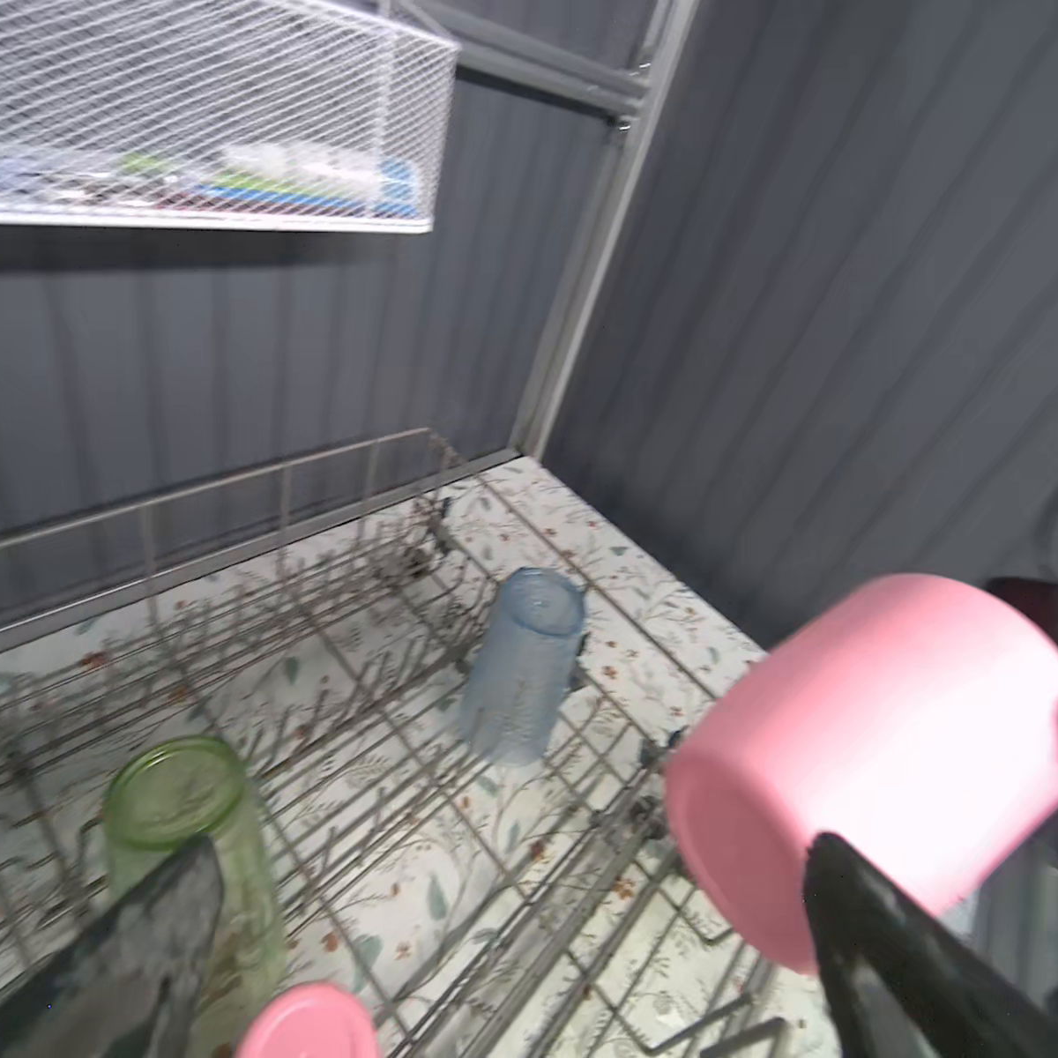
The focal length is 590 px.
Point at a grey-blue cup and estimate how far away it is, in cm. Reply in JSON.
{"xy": [525, 664], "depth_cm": 42.7}
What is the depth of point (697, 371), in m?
0.749
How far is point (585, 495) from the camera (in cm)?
93.0
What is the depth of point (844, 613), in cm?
19.4
